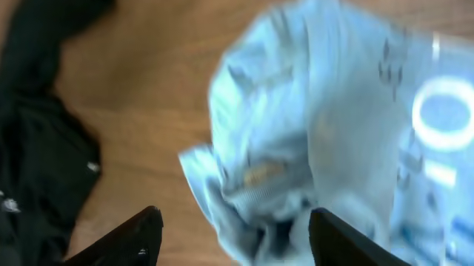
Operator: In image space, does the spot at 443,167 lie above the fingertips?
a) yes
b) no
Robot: a)
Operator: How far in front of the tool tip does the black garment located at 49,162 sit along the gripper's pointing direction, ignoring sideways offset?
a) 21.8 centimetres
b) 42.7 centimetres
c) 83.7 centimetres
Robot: a)
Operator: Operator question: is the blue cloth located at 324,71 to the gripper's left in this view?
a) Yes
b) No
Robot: b)
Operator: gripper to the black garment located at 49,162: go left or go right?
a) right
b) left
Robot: b)
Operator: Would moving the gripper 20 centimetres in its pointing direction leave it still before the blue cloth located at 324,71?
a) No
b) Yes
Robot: a)
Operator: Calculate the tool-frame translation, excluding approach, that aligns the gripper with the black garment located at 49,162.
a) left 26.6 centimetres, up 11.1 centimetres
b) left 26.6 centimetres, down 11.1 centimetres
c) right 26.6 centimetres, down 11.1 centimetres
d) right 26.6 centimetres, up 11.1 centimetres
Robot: b)
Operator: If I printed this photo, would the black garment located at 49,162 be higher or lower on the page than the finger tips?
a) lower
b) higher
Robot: b)
